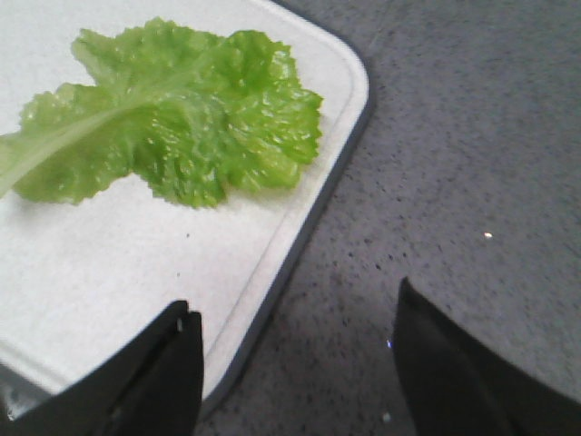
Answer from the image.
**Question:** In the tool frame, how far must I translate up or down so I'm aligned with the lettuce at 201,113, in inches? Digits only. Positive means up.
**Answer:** 1.5

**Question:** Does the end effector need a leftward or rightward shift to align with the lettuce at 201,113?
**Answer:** left

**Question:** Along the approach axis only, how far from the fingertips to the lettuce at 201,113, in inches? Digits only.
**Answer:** 4.7

